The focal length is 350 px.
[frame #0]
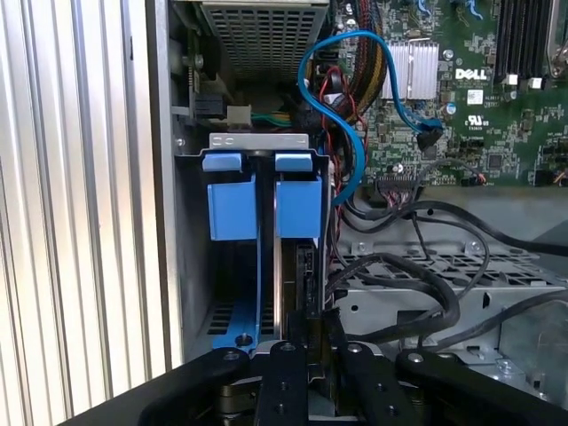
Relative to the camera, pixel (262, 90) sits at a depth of twenty-eight centimetres.
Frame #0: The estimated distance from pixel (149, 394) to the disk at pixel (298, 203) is ten centimetres.
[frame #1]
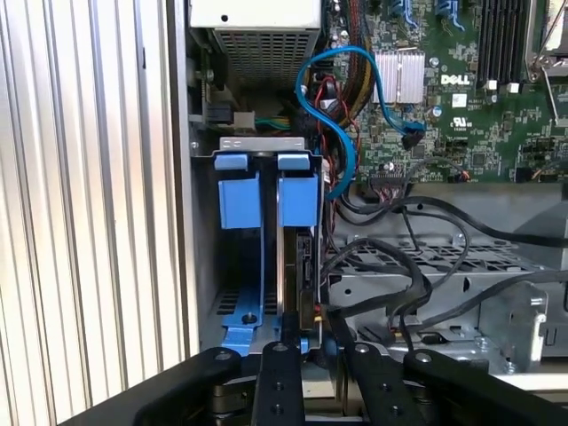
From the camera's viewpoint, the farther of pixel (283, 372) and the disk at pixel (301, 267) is the disk at pixel (301, 267).
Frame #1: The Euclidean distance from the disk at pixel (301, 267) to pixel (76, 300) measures twenty-seven centimetres.
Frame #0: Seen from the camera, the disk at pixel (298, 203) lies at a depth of sixteen centimetres.
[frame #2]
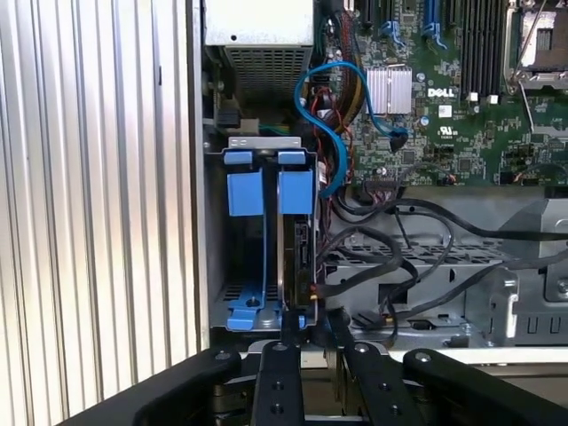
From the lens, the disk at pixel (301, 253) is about twenty-three centimetres away.
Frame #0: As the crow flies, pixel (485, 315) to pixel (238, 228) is eighteen centimetres.
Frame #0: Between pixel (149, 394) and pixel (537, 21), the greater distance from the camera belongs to pixel (537, 21).
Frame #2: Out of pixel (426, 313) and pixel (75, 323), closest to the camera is pixel (426, 313).
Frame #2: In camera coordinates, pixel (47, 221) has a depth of thirty-six centimetres.
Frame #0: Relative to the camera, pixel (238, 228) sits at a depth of sixteen centimetres.
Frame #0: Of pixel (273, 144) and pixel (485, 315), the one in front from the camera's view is pixel (273, 144).
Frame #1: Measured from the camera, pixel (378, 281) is twenty-six centimetres away.
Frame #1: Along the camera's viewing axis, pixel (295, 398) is eight centimetres out.
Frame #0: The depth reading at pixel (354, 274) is twenty-five centimetres.
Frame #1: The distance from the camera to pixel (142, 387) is nine centimetres.
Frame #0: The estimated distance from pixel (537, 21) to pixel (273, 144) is twenty-seven centimetres.
